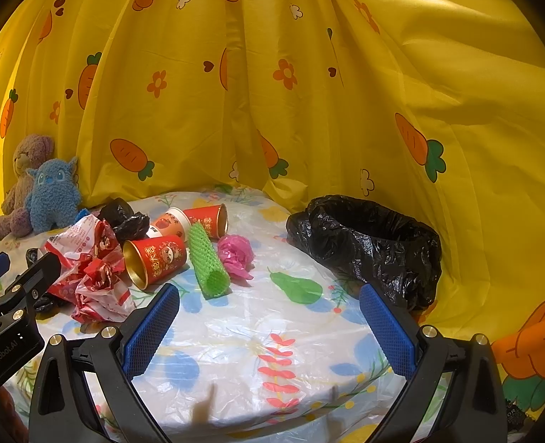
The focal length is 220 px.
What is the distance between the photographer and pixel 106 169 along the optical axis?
0.479 m

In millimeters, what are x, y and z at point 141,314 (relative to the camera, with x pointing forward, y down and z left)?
(75, 39, 55)

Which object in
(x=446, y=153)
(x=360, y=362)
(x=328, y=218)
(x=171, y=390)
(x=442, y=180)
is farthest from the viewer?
(x=328, y=218)

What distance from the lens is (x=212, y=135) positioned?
53.8cm

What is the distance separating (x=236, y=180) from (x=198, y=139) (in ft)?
0.591

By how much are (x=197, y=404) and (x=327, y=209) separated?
41.7 centimetres

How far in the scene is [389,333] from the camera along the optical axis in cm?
7.0

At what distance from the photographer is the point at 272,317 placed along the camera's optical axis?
0.245 metres

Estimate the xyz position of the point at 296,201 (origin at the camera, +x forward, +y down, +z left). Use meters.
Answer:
(0.590, -0.055, -0.065)

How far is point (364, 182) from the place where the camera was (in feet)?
1.634

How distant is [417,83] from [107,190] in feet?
2.352

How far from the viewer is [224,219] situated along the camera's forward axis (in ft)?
1.446

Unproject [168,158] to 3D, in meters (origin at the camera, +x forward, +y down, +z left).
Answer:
(0.548, -0.177, 0.288)

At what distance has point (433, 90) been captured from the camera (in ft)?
0.600

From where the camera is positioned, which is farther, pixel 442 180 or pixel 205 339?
pixel 442 180

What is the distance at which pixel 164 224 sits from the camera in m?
0.341

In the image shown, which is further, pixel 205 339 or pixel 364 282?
pixel 364 282

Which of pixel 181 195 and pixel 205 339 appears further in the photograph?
pixel 181 195

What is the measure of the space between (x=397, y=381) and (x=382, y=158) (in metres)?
0.432

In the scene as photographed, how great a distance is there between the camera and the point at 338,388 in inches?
6.15

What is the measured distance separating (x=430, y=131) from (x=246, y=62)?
52.7 centimetres

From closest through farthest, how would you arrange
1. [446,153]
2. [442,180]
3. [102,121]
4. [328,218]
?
1. [446,153]
2. [442,180]
3. [328,218]
4. [102,121]

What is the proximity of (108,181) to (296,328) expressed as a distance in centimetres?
59.5
